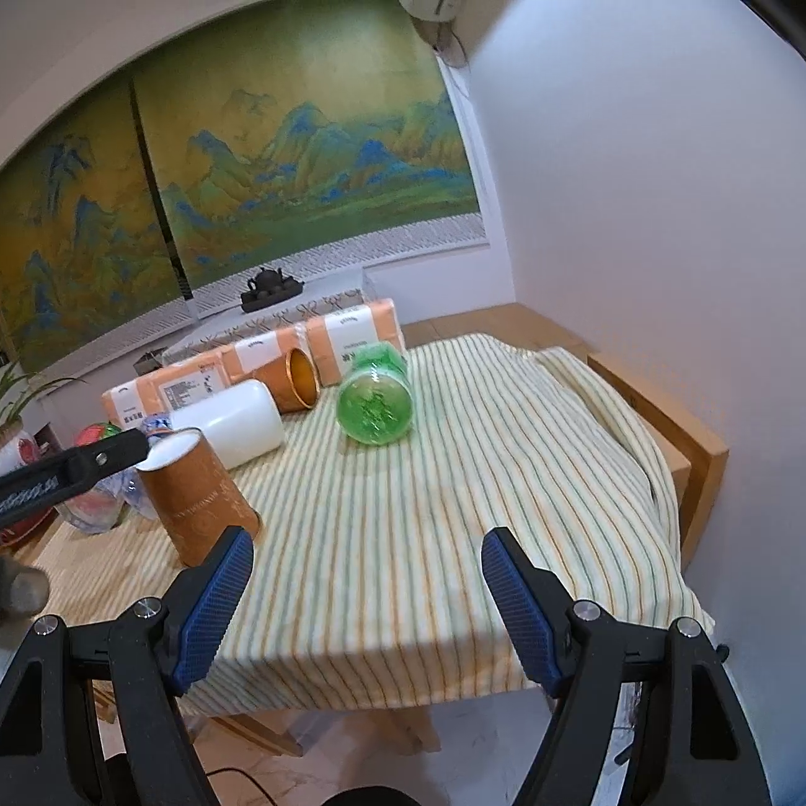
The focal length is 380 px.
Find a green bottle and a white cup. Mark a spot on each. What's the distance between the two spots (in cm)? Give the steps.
Green bottle: pixel (376, 395), depth ≈ 31.1 cm
White cup: pixel (238, 421), depth ≈ 33.1 cm
Gap in the image plane ≈ 12.4 cm
Depth gap = 33.1 - 31.1 = 2.0 cm
Distance = sqrt(gap in the image plane^2 + depth gap^2) = sqrt(12.4^2 + 2.0^2) = 12.6 cm
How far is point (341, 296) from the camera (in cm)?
107.3
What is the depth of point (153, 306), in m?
1.703
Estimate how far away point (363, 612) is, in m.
0.189
